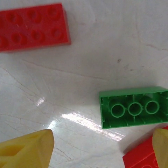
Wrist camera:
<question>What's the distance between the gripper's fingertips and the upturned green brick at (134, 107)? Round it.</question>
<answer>About 2 inches straight-line.</answer>
